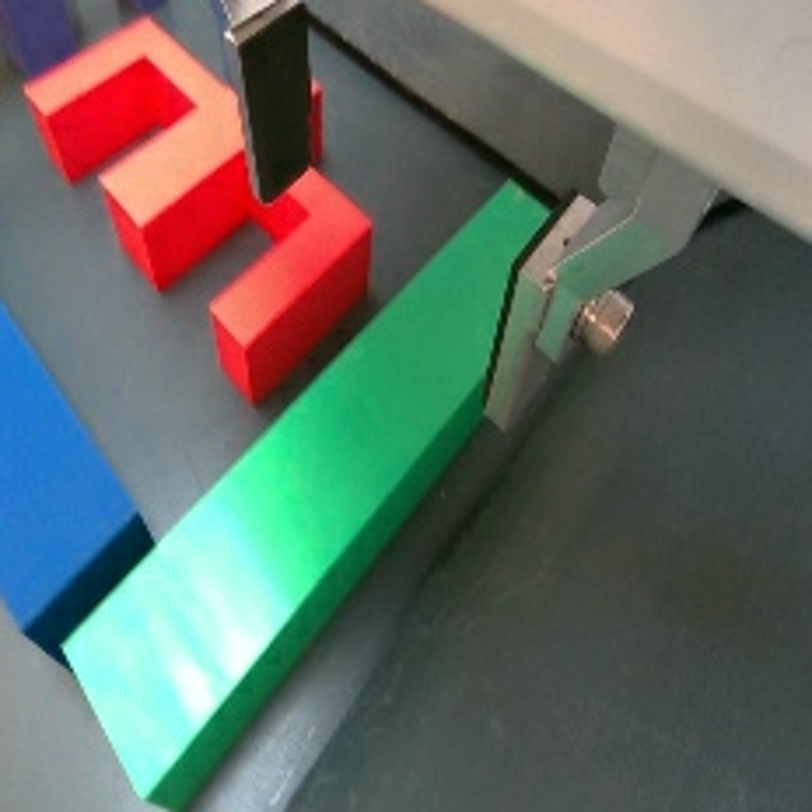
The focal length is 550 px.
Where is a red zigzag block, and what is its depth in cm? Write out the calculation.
Pixel: (183, 190)
Edges: (65, 65), (327, 327)
Size in pixels = √((327 − 65)² + (327 − 65)²) = 371 px
Real size ≈ 16.0 cm
Distance = focal length × real size ÷ size in pixels = 550 × 16.0 ÷ 371 = 23.7 cm
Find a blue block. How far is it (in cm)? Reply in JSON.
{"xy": [47, 516], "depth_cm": 15.7}
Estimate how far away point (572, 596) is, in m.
0.147
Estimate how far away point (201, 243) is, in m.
0.245
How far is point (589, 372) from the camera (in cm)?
21.3
